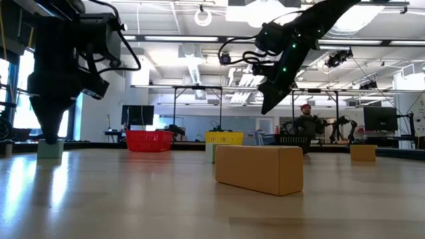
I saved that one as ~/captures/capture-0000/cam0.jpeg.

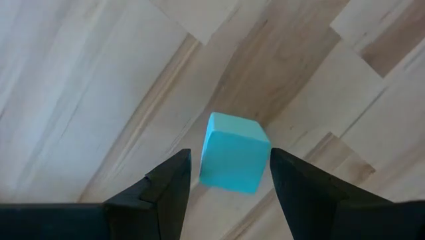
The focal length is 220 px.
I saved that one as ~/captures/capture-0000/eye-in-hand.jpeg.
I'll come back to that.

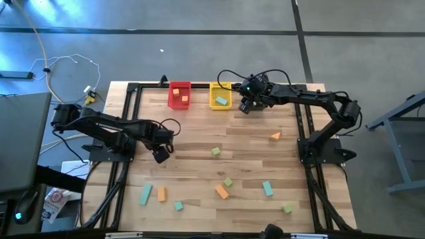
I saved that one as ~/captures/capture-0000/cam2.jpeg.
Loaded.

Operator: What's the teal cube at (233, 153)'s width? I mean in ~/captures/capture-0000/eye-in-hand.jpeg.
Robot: Roughly 3.0 centimeters
